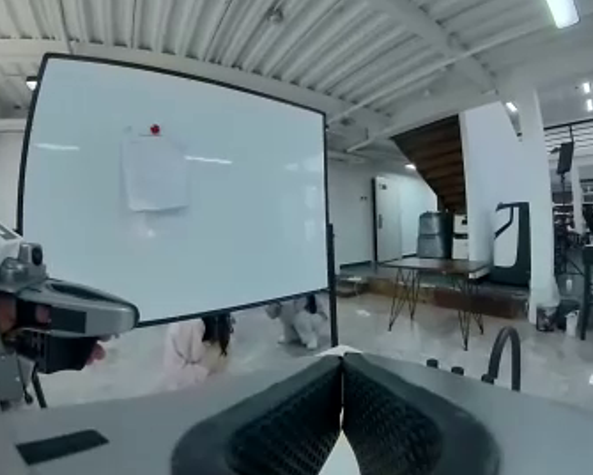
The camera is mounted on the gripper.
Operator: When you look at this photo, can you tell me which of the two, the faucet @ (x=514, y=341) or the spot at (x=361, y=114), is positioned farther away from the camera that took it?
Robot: It would be the spot at (x=361, y=114).
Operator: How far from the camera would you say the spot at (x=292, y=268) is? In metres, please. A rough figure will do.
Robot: Approximately 1.21 metres.
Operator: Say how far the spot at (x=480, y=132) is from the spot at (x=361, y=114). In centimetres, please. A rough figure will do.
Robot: Roughly 182 centimetres.
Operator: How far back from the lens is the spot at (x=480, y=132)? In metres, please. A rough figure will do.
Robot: 3.15 metres.
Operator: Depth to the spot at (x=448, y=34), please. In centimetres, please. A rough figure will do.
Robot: It's 185 centimetres away.
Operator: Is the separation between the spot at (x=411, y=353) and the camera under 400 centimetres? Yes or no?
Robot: yes
